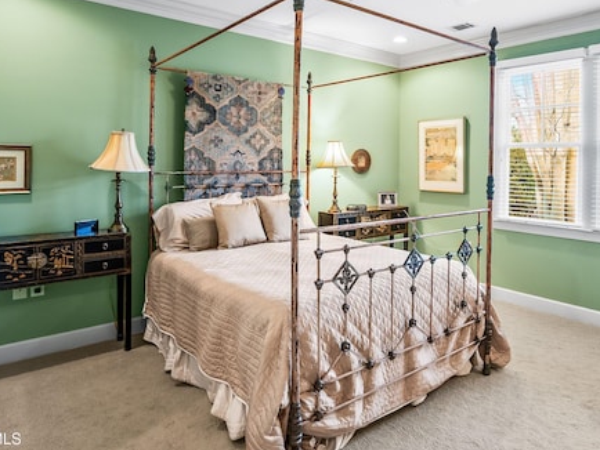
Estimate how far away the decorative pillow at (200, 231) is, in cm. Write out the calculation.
Edge pixels: (183, 231), (217, 231)
Physical span ~ 26.8 cm
Span in the image = 217 - 183 = 34 px
Focal length ~ 440 px
Depth = focal length * physical span / span in the image = 440 * 26.8 / 34 = 346.8 cm
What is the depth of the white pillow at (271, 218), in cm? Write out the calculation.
Edge pixels: (273, 196), (273, 241)
Physical span ~ 38.5 cm
Span in the image = 241 - 196 = 45 px
Depth = focal length * physical span / span in the image = 440 * 38.5 / 45 = 376.4 cm
